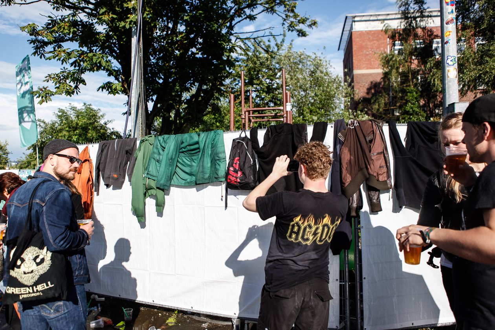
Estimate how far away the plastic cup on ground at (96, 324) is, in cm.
443.8
